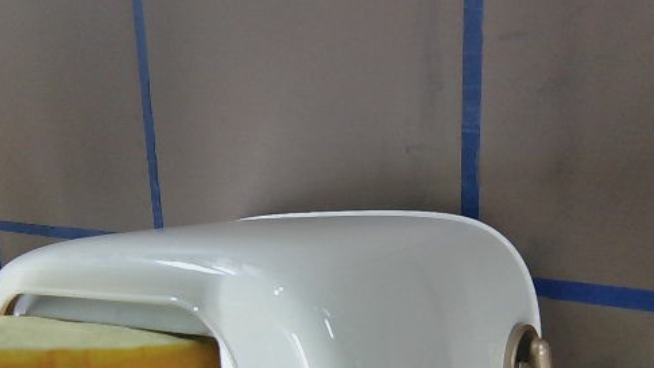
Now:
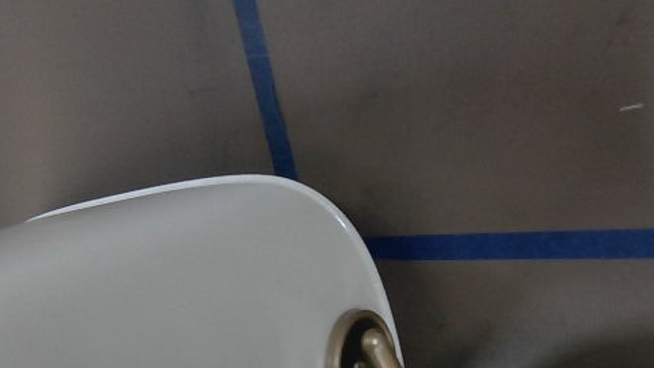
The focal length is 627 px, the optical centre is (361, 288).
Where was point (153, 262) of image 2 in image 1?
[421, 256]
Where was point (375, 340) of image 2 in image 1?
[541, 346]
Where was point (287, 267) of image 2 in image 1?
[489, 282]
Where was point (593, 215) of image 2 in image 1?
out of view
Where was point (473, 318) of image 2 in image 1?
[601, 352]
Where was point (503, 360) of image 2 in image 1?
out of view
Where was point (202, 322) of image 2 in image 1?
[450, 302]
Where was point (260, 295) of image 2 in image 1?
[476, 295]
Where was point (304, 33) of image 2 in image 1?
[513, 121]
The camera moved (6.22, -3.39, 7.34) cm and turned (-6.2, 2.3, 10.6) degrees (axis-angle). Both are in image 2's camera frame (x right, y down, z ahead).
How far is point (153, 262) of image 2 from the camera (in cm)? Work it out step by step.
Match in image 1: (421, 256)
Lens distortion: small
Without the rotation = (421, 256) rotated by (6.2, -2.3, -10.6) degrees = (383, 180)
Shift in x = 383 - 153 = 230 px
Pixels from centre = 383 - 361 = 22 px
Depth = (focal length * move right - pixels from centre * move ahead) / shift = (627 * 6.22 - 22 * 7.34) / 230 = (3899.94 - 161.48) / 230 = 3738.46 / 230 = 16.3 cm
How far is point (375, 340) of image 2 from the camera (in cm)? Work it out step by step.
Match in image 1: (541, 346)
Lens distortion: small
Without the rotation = (541, 346) rotated by (6.2, -2.3, -10.6) degrees = (515, 247)
Shift in x = 515 - 375 = 140 px
Pixels from centre = 515 - 361 = 154 px
Depth = (focal length * move right - pixels from centre * move ahead) / shift = (627 * 6.22 - 154 * 7.34) / 140 = (3899.94 - 1130.36) / 140 = 2769.58 / 140 = 19.8 cm
